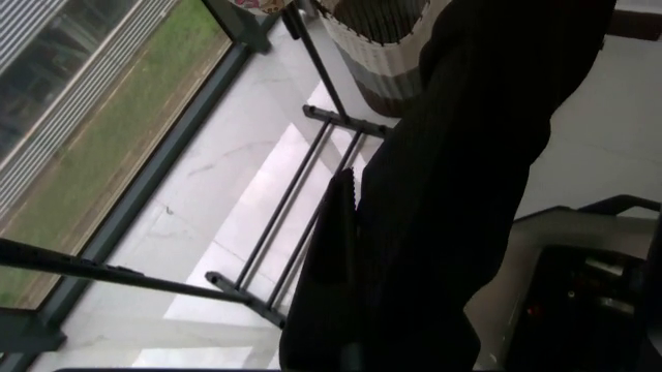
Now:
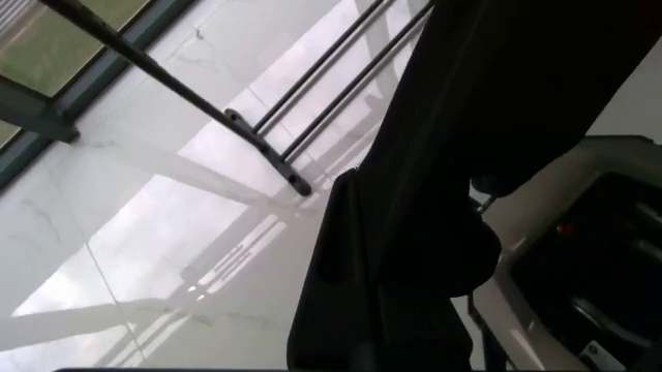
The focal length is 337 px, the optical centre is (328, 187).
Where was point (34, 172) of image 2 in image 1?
out of view
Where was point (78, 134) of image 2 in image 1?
[64, 339]
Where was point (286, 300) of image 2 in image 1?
out of view
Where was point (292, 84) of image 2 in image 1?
[260, 232]
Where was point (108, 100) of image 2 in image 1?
[92, 294]
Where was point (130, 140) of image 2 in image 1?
[119, 328]
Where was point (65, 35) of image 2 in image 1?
[46, 248]
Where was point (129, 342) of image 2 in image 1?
out of view
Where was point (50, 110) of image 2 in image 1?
[34, 322]
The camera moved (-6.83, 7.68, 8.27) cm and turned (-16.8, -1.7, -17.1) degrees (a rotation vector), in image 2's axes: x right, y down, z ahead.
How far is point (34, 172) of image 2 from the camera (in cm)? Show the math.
Match in image 1: out of view, so can't triangulate
Depth ≈ 120.9 cm
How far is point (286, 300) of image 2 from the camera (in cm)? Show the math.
Match in image 1: out of view, so can't triangulate
Depth ≈ 89.9 cm
